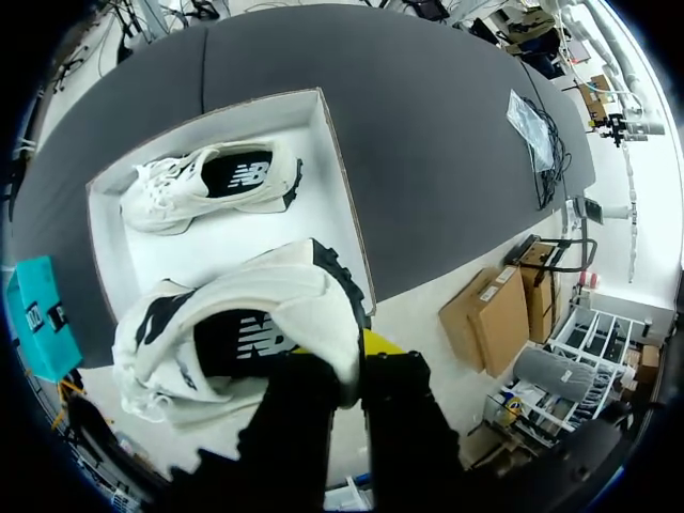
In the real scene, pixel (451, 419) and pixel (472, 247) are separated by 231.1 centimeters, point to point.
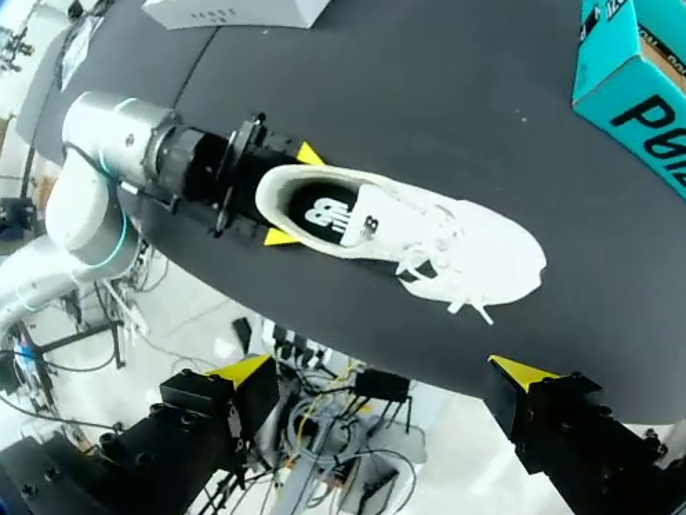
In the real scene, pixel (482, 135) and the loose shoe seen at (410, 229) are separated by 17.8 centimeters, point to point.
